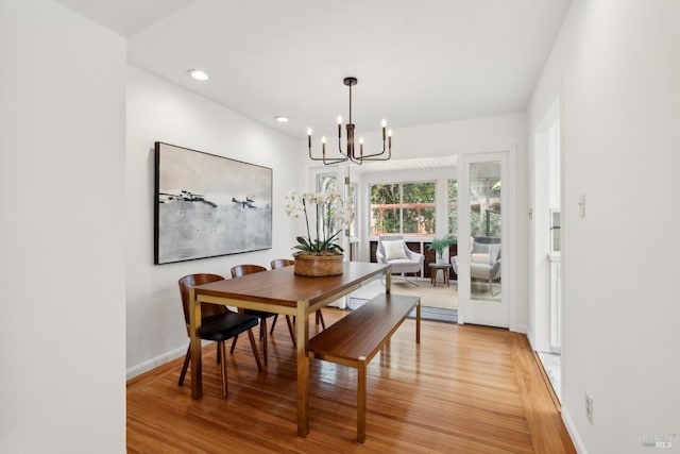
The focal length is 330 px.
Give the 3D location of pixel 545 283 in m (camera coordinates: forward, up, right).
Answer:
(3.15, -0.54, 1.96)

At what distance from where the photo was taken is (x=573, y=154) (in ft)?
6.04

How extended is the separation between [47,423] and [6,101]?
1.11 m

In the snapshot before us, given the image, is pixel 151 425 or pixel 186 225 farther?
pixel 186 225

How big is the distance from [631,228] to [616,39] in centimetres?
74

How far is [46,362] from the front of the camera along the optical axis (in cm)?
118

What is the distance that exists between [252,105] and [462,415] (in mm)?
3386

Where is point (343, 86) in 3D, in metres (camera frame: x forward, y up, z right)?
(3.05, 1.29, 0.03)

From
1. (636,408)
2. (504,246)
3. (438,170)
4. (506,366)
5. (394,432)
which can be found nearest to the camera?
(636,408)

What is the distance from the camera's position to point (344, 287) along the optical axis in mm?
2365

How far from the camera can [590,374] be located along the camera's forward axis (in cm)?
162

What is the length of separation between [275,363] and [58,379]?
1.92 meters

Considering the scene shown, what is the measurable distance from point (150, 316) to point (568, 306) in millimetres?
3109

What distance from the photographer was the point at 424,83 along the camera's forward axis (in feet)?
9.85

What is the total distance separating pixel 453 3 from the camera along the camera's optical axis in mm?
1899

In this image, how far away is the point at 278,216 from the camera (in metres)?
4.51

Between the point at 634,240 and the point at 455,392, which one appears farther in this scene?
the point at 455,392

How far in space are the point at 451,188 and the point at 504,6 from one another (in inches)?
213

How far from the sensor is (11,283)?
1.09 m

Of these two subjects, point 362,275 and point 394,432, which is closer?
point 394,432

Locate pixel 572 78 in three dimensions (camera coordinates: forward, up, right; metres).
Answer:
(1.88, 0.84, 1.32)

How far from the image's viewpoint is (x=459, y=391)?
245 centimetres

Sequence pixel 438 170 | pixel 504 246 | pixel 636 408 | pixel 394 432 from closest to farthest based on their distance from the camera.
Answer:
pixel 636 408, pixel 394 432, pixel 504 246, pixel 438 170
